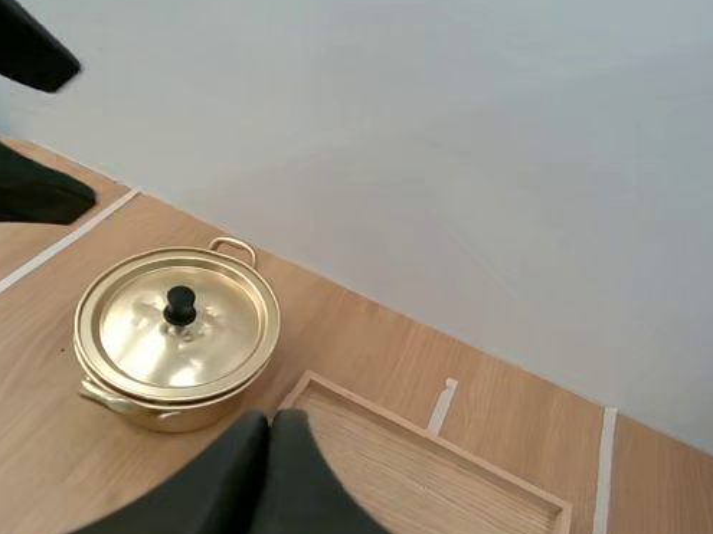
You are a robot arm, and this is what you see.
the surface at (25, 133) depth:
73.3 cm.
the surface at (324, 285) distance from lens:
64.6 cm.
lens-to-surface at (18, 131) distance:
73.6 cm.
nearer of the surface at (634, 124) and the surface at (380, 176):
The surface at (634, 124).
more distant: the surface at (693, 290) or the surface at (545, 387):
The surface at (545, 387).
Euclidean distance the surface at (380, 176) to the surface at (324, 285):
15.8 cm.
